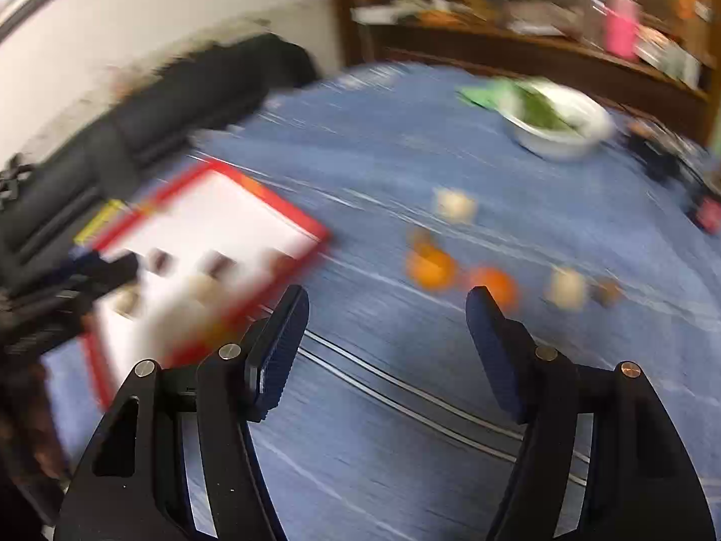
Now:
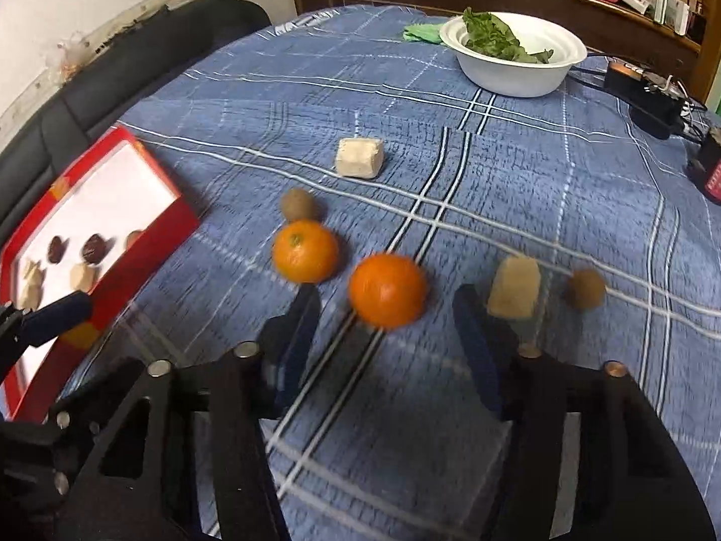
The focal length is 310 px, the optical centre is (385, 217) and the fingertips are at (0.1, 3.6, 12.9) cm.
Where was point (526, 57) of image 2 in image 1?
[566, 129]
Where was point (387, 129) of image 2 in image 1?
[469, 185]
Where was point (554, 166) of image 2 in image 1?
[585, 213]
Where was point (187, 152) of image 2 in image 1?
[293, 191]
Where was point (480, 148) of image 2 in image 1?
[533, 200]
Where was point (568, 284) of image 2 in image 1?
[597, 288]
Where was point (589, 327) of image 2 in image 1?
[613, 317]
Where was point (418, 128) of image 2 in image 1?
[489, 184]
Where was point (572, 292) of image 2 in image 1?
[600, 293]
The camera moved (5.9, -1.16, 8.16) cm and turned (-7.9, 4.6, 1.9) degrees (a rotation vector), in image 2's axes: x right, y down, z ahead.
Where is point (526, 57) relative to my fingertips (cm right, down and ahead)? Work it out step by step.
Same point in image 1: (566, 129)
Lens distortion: too large to triangulate
Estimated depth ≈ 25.1 cm
Right of the camera ≈ 13.8 cm
Down from the camera ≈ -15.7 cm
From the fingertips = (right, down, depth) − fingertips = (13.8, -15.7, 25.1) − (0.1, 3.6, 12.9) = (13.7, -19.3, 12.2) cm
Is that point where the fingertips would close? no
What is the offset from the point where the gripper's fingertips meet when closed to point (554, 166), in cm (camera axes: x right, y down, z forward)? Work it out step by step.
Same point in image 1: (585, 213)
Lens distortion: too large to triangulate
Estimated depth ≈ 17.4 cm
Right of the camera ≈ 10.7 cm
Down from the camera ≈ -3.3 cm
From the fingertips = (right, down, depth) − fingertips = (10.7, -3.3, 17.4) − (0.1, 3.6, 12.9) = (10.6, -6.9, 4.5) cm
Is that point where the fingertips would close? no
